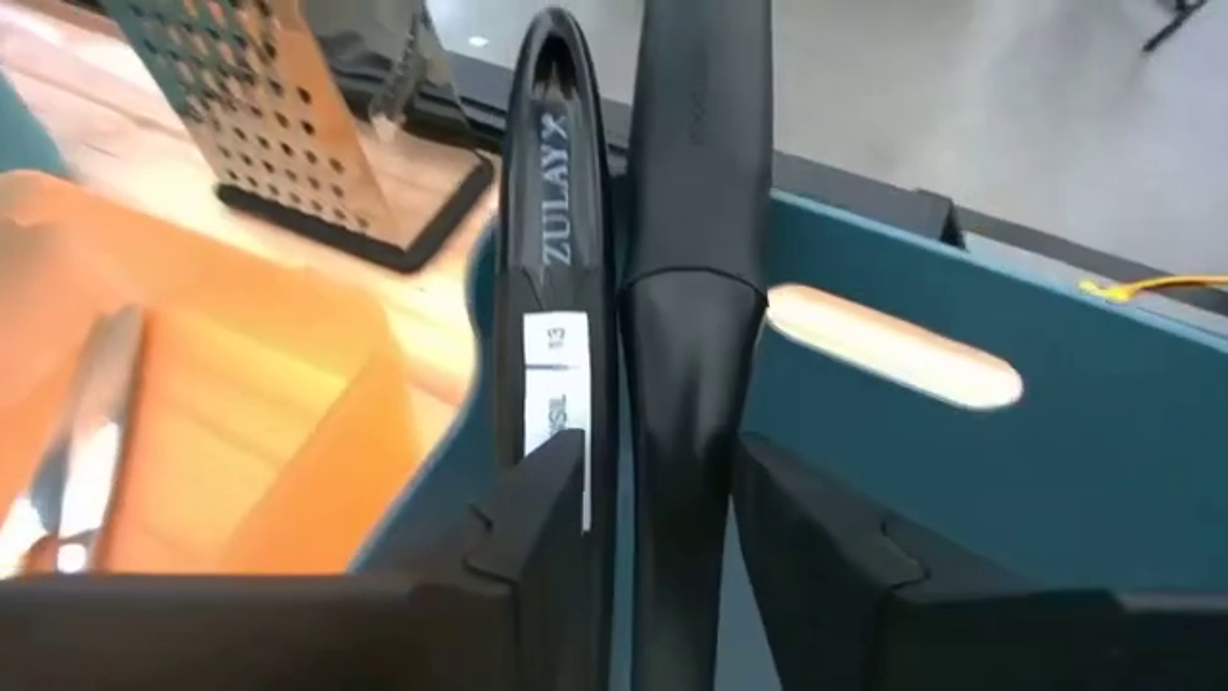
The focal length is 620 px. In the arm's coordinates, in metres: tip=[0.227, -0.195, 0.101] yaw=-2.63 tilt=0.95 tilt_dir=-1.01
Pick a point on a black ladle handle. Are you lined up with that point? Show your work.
Black ladle handle: at (695, 214)
Where the gripper would land if it went straight down: (668, 455)
Error right in the image: about 0.006 m
Error up in the image: about 0.039 m
Image right, in the arm's axes = (cos(yaw), sin(yaw)) = (cos(-2.63), sin(-2.63)) = (-0.872, -0.490)
Image up, in the arm's axes = (-sin(yaw), cos(yaw)) = (0.490, -0.872)
Move = error right * image right + error up * image up = 0.006 * (-0.872, -0.490) + 0.039 * (0.490, -0.872) = (0.014, -0.037) m
New position = tip + move = (0.227, -0.195) + (0.014, -0.037) = (0.241, -0.232) m
Length of the move = sqrt(0.014^2 + (-0.037)^2) = 0.040 m
Lined up (within 0.02 m)? 0.040 >= 0.02, so no
